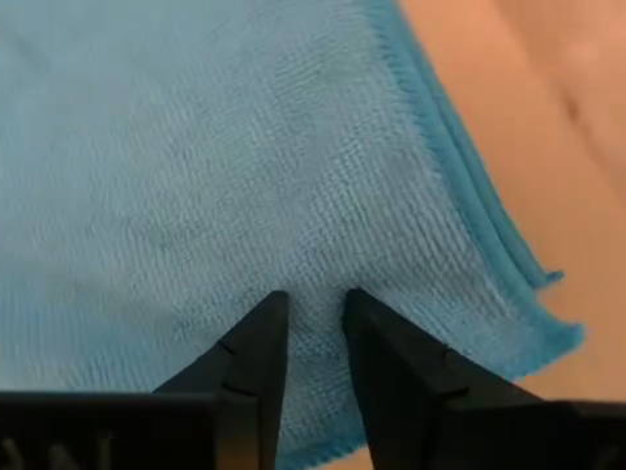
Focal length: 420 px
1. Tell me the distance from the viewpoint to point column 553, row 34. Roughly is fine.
Roughly 11 cm from the viewpoint.
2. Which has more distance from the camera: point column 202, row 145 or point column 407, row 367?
point column 202, row 145
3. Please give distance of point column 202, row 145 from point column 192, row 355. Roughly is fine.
That's roughly 6 cm.
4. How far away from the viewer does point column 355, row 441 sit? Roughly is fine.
Estimated at 11 cm.
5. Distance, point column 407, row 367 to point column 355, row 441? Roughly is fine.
I get 5 cm.
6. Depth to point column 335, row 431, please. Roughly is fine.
11 cm from the camera.
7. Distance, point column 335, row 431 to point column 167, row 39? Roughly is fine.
Roughly 11 cm in a straight line.
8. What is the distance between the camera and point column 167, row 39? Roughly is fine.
Somewhere near 11 cm.
